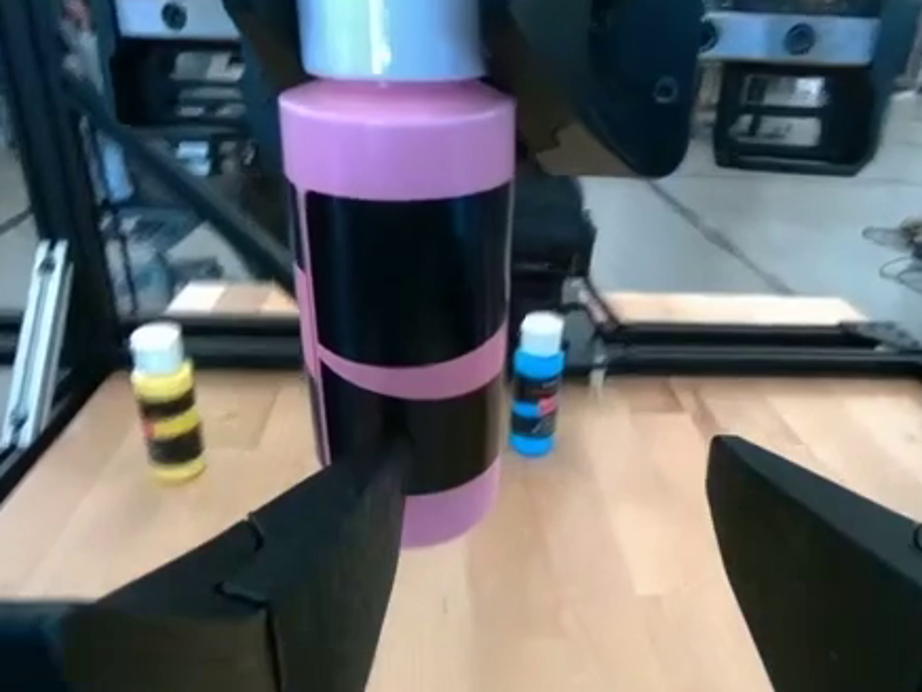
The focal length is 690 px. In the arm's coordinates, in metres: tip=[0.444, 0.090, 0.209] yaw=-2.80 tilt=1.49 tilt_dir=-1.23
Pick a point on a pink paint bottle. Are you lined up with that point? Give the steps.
Pink paint bottle: pixel (401, 290)
Going straight down, the gripper lands: below the image
Gap right in the image ≈ -0.024 m
Gap up in the image ≈ -0.003 m
Image right, in the arm's axes = (cos(yaw), sin(yaw)) = (cos(-2.80), sin(-2.80)) = (-0.942, -0.335)
Image up, in the arm's axes = (-sin(yaw), cos(yaw)) = (0.335, -0.942)
Move = gap right * image right + gap up * image up = -0.024 * (-0.942, -0.335) + (-0.003) * (0.335, -0.942) = (0.022, 0.011) m
Target = tip + move = (0.444, 0.090) + (0.022, 0.011) = (0.466, 0.101) m
Length of the move = sqrt(0.022^2 + 0.011^2) = 0.025 m
Lined up (within 0.02 m)? 0.025 >= 0.02, so no
